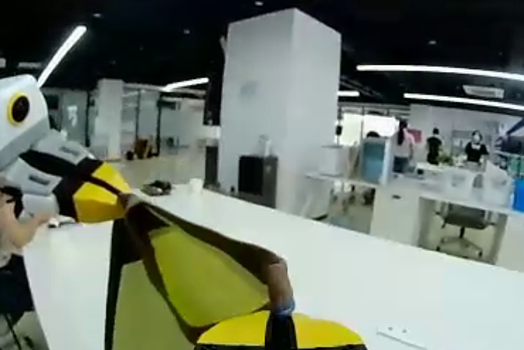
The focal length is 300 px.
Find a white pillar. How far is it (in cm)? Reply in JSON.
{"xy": [282, 55], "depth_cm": 301.1}
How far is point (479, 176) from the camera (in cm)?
214.9
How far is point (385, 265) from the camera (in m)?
0.941
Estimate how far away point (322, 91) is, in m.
3.453
